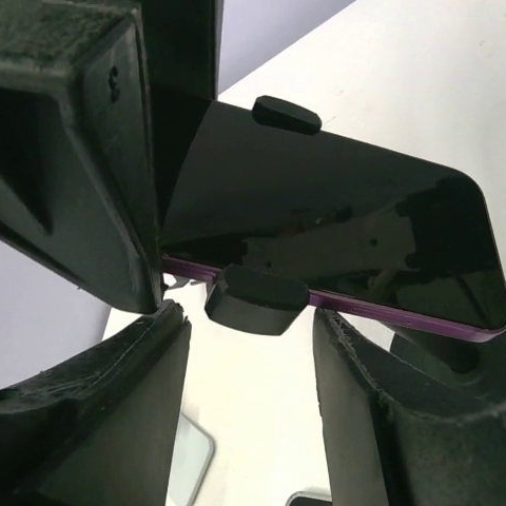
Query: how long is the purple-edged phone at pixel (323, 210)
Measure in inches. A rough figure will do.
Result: ~4 in
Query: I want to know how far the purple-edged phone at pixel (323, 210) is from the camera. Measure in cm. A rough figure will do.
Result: ~14 cm
